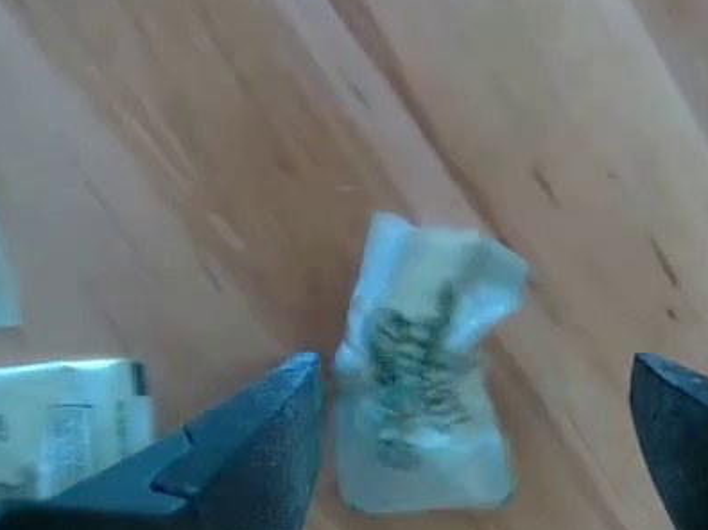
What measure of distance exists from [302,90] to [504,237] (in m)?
0.047

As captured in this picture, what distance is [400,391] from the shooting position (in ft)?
0.372

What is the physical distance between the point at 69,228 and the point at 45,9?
0.120 feet

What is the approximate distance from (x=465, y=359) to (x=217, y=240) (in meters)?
0.052

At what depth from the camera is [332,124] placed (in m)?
0.109

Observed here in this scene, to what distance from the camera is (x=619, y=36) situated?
107 millimetres

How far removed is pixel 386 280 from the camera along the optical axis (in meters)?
0.111

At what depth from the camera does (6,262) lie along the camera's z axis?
110 mm

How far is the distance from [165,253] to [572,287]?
0.257ft

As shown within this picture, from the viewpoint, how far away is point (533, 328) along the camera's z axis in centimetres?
11.5

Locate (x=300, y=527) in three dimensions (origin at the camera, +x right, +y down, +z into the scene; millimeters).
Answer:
(-8, 42, 93)

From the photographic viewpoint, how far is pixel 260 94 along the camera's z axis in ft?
0.353

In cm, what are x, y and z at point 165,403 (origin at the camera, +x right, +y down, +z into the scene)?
(-3.5, 2.6, 11.5)

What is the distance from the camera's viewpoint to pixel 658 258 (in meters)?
0.114

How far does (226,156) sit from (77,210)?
28 millimetres

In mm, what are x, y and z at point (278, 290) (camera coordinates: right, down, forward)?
(-14, 5, 113)

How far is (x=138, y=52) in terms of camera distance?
0.349 ft

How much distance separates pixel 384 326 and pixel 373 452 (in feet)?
0.085
